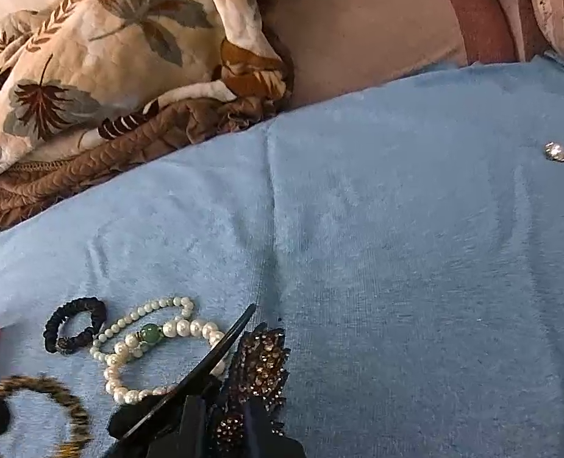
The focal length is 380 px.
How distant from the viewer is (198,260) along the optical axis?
10.24 inches

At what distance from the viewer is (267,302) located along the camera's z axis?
0.211 m

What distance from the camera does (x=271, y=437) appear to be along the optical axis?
8.8 cm

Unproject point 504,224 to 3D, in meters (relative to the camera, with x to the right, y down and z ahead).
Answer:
(0.139, -0.010, 0.205)

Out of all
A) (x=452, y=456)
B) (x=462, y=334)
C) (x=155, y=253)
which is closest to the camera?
(x=452, y=456)

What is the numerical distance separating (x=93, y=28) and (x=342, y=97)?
0.998 feet

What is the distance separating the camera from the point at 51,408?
188 mm

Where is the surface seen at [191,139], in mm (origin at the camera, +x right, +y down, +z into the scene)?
(-111, -118, 462)

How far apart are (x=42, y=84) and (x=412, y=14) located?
0.471 m

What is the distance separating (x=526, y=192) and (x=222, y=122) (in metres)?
0.350

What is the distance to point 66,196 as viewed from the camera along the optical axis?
0.483 m

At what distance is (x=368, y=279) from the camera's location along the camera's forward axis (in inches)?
8.05

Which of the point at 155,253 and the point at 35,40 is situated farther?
the point at 35,40

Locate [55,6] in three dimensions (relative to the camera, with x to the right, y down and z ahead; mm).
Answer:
(-417, -489, 565)

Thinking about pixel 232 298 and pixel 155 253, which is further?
pixel 155 253

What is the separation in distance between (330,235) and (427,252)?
64 mm

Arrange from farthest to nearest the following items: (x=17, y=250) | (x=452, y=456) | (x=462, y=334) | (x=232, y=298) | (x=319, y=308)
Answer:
(x=17, y=250), (x=232, y=298), (x=319, y=308), (x=462, y=334), (x=452, y=456)

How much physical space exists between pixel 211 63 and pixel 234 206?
0.241 meters

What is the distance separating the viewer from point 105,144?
0.444 metres

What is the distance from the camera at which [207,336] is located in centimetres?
20.1

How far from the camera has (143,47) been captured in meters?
0.385

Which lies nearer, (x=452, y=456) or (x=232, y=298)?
(x=452, y=456)
